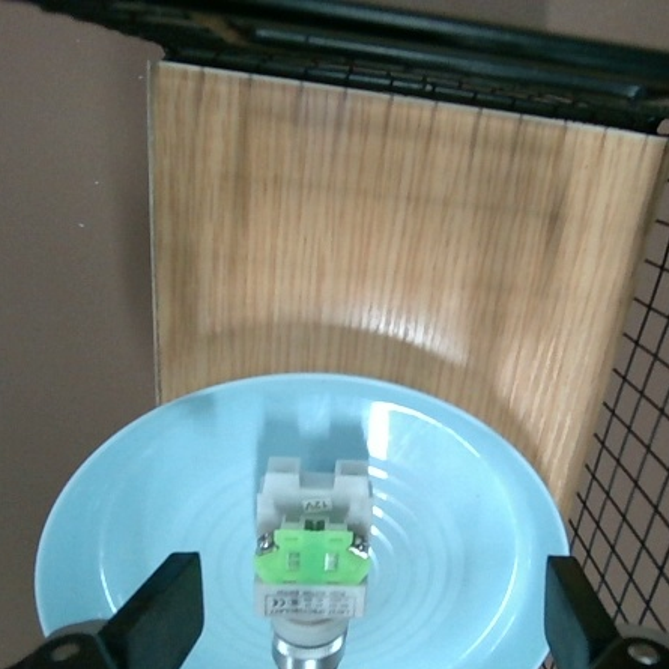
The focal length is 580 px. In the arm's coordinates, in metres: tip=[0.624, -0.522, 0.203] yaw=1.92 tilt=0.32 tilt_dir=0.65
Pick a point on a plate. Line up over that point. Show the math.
Plate: pixel (447, 642)
Going straight down, the gripper lands at: (370, 525)
Offset right in the picture ≈ 0.030 m
Offset up in the picture ≈ -0.078 m
Picture right, in the arm's axes = (cos(yaw), sin(yaw)) = (cos(1.92), sin(1.92)) = (-0.342, 0.940)
Picture up, in the arm's axes = (-sin(yaw), cos(yaw)) = (-0.940, -0.342)
Move = offset right * picture right + offset up * picture up = 0.030 * (-0.342, 0.940) + (-0.078) * (-0.940, -0.342) = (0.063, 0.055) m
Target = tip + move = (0.624, -0.522) + (0.063, 0.055) = (0.687, -0.467) m
Distance to move = sqrt(0.063^2 + 0.055^2) = 0.084 m
Lined up before the move (within 0.02 m)? 0.084 >= 0.02, so no
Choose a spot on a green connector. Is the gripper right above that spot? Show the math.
Green connector: pixel (304, 556)
Going straight down, the gripper lands at: (370, 525)
Offset right in the picture ≈ -0.021 m
Offset up in the picture ≈ -0.005 m
Picture right, in the arm's axes = (cos(yaw), sin(yaw)) = (cos(1.92), sin(1.92)) = (-0.342, 0.940)
Picture up, in the arm's axes = (-sin(yaw), cos(yaw)) = (-0.940, -0.342)
Move = offset right * picture right + offset up * picture up = -0.021 * (-0.342, 0.940) + (-0.005) * (-0.940, -0.342) = (0.012, -0.018) m
Target = tip + move = (0.624, -0.522) + (0.012, -0.018) = (0.636, -0.540) m
Distance to move = sqrt(0.012^2 + (-0.018)^2) = 0.022 m
Lined up (within 0.02 m)? 0.022 >= 0.02, so no
